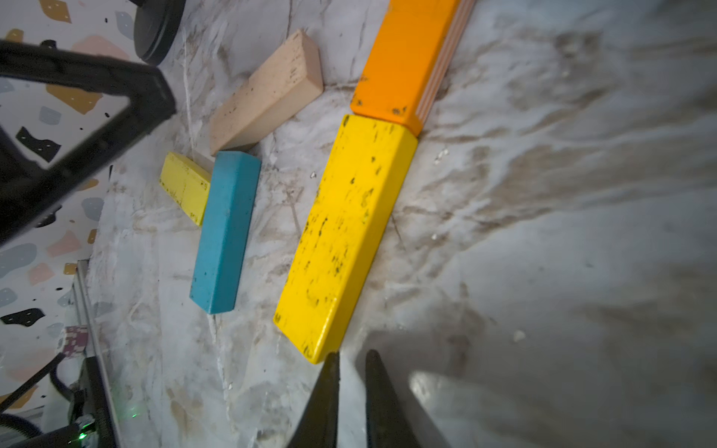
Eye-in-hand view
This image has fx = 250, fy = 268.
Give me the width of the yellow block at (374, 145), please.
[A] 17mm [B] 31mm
[B] 31mm
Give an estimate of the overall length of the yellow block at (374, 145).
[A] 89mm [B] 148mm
[A] 89mm
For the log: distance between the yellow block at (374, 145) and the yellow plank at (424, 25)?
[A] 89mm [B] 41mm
[B] 41mm
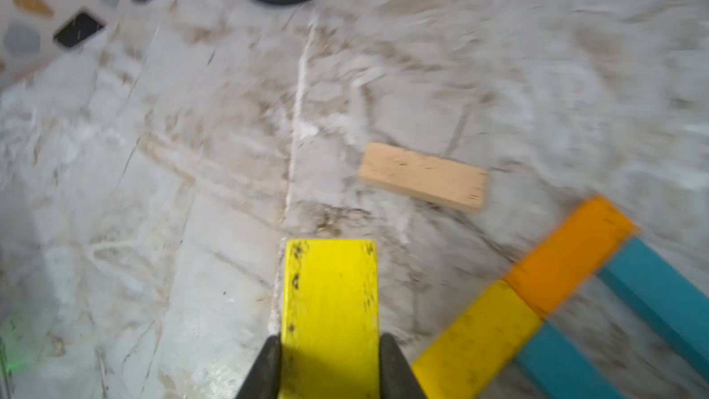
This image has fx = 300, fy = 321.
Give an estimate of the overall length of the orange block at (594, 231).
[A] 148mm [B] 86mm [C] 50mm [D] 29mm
[B] 86mm
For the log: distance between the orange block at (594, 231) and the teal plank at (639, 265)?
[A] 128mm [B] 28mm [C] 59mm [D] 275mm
[B] 28mm
